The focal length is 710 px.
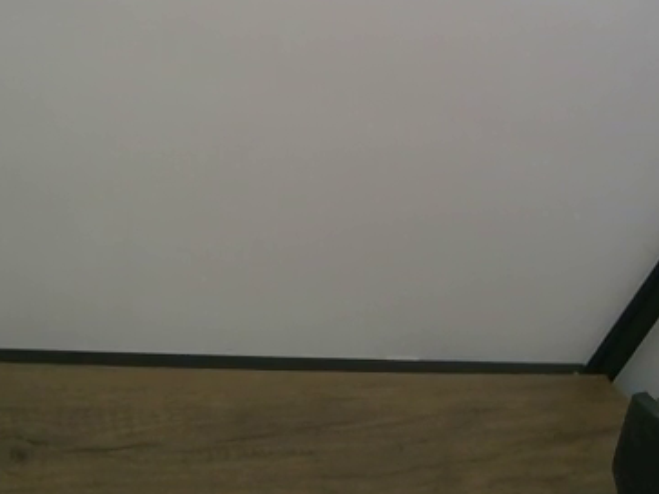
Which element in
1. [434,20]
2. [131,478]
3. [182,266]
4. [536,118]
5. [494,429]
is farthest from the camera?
[494,429]

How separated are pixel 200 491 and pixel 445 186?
1.184 ft

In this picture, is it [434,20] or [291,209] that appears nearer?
[434,20]

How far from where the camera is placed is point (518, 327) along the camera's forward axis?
89.6cm

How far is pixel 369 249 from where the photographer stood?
71.4cm

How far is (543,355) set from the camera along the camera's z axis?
95.7cm

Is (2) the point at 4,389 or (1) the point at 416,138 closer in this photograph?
(2) the point at 4,389

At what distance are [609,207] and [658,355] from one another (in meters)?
0.249

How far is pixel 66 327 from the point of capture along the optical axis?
0.618 m

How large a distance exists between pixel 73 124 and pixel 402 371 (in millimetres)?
466

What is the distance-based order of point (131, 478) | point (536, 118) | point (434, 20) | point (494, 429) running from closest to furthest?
1. point (131, 478)
2. point (434, 20)
3. point (536, 118)
4. point (494, 429)

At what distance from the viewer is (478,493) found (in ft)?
2.196

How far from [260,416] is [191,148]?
24.5 centimetres

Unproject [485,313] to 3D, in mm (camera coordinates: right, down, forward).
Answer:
(181, 76, 852)

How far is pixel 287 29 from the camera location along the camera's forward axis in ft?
1.771

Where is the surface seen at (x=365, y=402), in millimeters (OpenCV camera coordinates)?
(34, 151, 716)

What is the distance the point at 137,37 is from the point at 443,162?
32.1 cm

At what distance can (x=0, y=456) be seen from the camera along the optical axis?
49.7 centimetres

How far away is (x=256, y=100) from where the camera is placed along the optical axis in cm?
56.6

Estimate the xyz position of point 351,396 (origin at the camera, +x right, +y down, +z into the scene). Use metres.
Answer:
(0.020, 0.145, 0.714)

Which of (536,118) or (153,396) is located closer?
(153,396)

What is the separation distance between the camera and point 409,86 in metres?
0.619

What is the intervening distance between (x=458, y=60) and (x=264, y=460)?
37.9 cm
